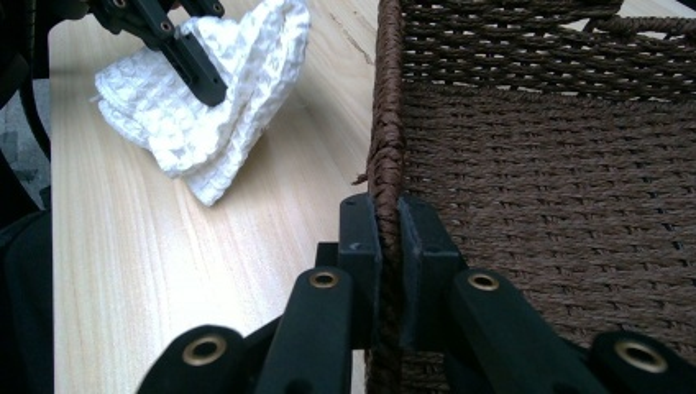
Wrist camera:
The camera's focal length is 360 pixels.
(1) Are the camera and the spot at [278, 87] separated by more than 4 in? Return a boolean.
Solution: True
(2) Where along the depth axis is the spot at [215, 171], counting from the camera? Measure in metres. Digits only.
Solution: 0.227
